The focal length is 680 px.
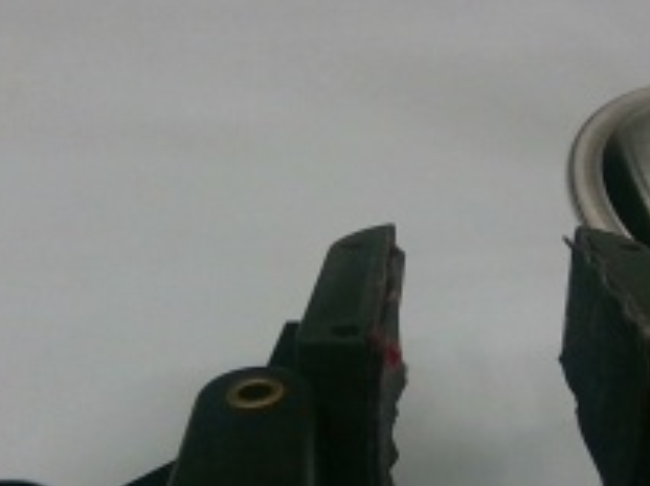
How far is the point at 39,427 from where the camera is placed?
14.1 centimetres

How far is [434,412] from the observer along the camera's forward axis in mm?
141

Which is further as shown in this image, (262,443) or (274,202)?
(274,202)

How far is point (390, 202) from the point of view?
7.54 inches

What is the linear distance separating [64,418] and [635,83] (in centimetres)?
21.5

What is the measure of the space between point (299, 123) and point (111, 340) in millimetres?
95

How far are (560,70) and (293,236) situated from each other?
132 mm

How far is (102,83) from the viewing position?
0.776 feet

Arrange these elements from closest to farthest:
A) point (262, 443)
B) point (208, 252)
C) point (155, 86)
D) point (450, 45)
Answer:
point (262, 443)
point (208, 252)
point (155, 86)
point (450, 45)

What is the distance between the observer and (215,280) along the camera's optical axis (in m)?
0.170

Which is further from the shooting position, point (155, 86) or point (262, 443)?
point (155, 86)

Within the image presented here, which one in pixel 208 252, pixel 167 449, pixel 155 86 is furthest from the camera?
pixel 155 86

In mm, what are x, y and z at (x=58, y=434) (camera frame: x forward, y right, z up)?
(140, -51, -37)

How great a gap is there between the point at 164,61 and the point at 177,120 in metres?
0.038

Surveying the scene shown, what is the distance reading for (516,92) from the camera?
0.772 feet

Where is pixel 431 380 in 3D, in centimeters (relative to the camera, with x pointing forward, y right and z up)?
(14.6, 2.4, -3.0)

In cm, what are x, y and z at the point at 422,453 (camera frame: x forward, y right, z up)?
(13.4, 2.0, -4.2)

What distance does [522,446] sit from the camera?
13.4 centimetres

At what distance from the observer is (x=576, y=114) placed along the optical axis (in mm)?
225

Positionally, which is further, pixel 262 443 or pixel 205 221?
pixel 205 221

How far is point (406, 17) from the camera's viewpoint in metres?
0.276

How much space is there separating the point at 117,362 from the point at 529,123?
0.146m

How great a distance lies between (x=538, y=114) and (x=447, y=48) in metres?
0.051
